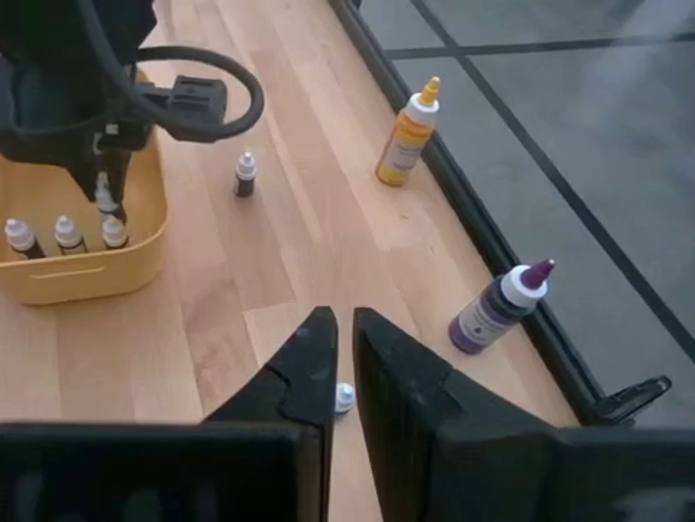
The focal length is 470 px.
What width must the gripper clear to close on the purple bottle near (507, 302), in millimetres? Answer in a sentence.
The width of the purple bottle near (507, 302) is 32 millimetres.
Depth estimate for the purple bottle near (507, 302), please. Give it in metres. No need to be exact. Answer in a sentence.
The camera is separated from the purple bottle near (507, 302) by 0.34 metres.
